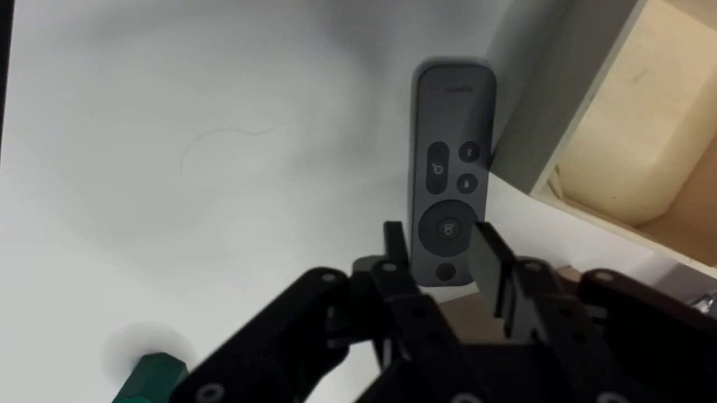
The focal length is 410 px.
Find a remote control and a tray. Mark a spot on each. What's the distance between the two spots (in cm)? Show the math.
Remote control: pixel (452, 120), depth: about 24.0 cm
Tray: pixel (560, 140), depth: about 19.2 cm
Difference across the image: about 4.4 cm
Depth difference = 24.0 - 19.2 = 4.8 cm
Distance = sqrt(difference across the image^2 + depth difference^2) = sqrt(4.4^2 + 4.8^2) = 6.5 cm
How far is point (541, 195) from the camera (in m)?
0.200
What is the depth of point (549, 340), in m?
0.088
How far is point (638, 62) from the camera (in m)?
0.242
